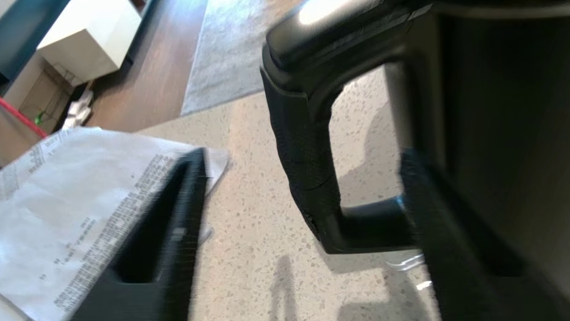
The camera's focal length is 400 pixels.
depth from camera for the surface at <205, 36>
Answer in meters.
2.56m
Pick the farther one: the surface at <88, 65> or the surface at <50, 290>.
the surface at <88, 65>
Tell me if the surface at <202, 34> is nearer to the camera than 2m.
no
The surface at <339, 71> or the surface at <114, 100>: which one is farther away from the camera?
the surface at <114, 100>
